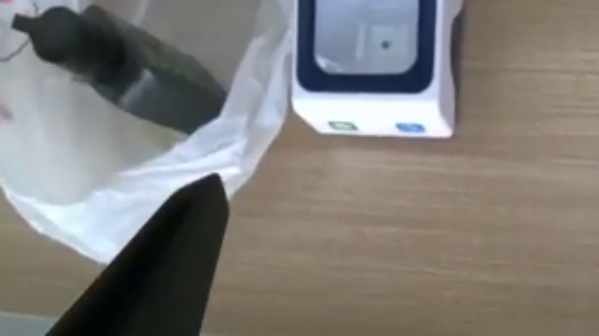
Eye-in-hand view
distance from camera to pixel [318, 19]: 38.5 cm.
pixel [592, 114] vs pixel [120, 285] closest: Pixel [120, 285].
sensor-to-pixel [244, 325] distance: 43.7 cm.
